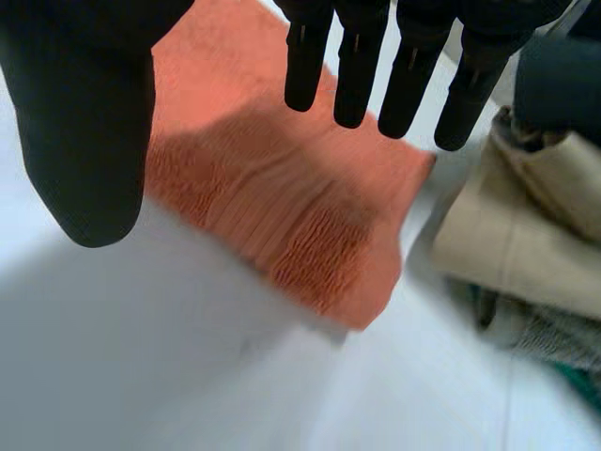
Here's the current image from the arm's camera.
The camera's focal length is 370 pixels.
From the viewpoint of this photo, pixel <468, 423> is 18.3cm away.
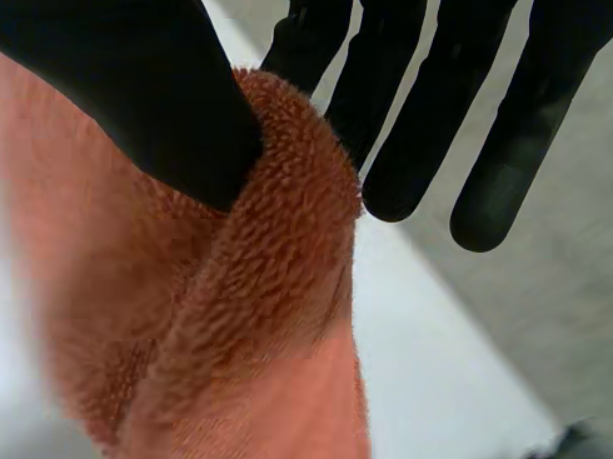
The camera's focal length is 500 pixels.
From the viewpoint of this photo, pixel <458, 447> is 46.0cm away.
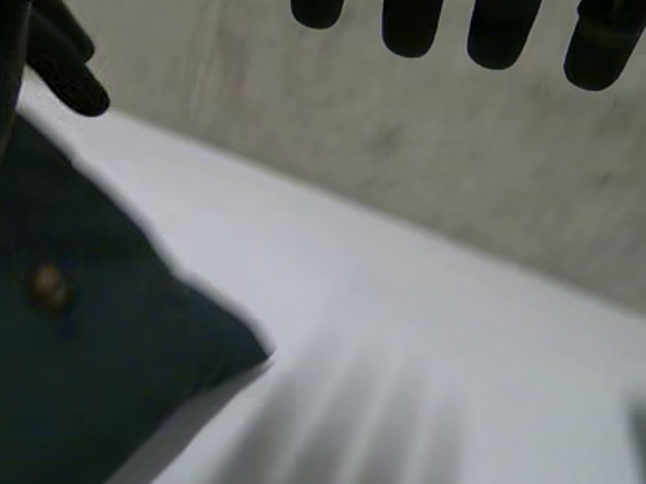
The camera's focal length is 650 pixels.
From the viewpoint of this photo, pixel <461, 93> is 62.6cm away.
